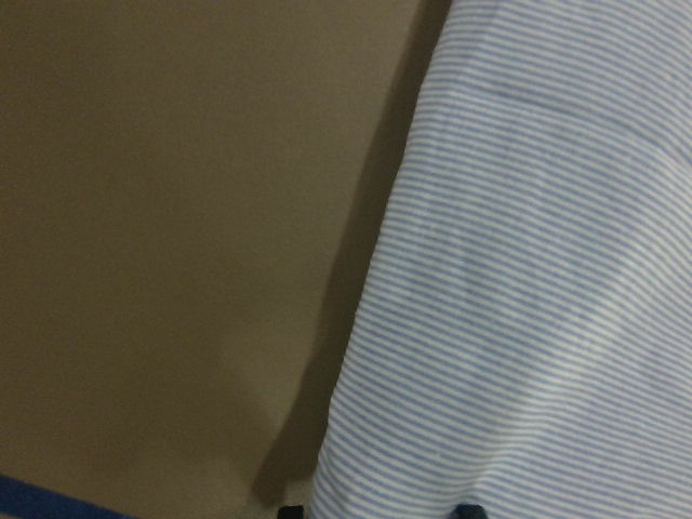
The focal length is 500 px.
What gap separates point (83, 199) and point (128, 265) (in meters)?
0.022

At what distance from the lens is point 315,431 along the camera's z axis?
160 millimetres

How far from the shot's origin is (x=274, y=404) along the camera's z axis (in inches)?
6.07

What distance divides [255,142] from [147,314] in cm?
5.9

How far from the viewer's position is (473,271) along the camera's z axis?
0.506 feet

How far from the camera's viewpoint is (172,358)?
145 mm

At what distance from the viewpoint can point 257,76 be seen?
0.497ft

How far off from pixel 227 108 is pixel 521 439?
13.7 cm

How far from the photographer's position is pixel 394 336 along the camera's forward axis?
0.496 ft

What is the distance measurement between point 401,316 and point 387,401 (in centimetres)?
2.5

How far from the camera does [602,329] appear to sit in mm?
161

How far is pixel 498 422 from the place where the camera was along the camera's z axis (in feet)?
0.499

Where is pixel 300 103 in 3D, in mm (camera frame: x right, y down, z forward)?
(-14, -49, 155)

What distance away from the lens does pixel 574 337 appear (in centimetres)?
15.6

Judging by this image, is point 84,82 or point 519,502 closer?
point 84,82

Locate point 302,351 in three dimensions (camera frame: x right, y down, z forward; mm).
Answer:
(-14, 28, 156)

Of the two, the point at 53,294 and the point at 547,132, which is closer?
the point at 53,294

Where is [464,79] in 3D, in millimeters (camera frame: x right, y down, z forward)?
(38, -58, 160)

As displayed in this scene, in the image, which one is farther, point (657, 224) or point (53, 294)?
point (657, 224)

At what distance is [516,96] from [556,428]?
0.354 ft

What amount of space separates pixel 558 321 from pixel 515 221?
34 millimetres
